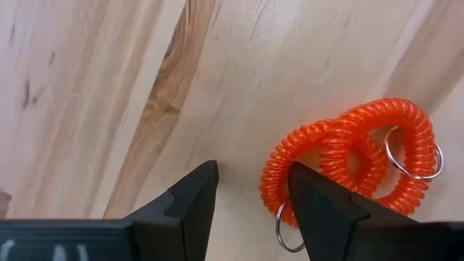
Question: Starting from the current fingertip position, how should the arm move in the gripper frame to reach the orange spring keychain near x=355, y=159?
Answer: 3.7 centimetres right, then 1.4 centimetres up, then 1.5 centimetres back

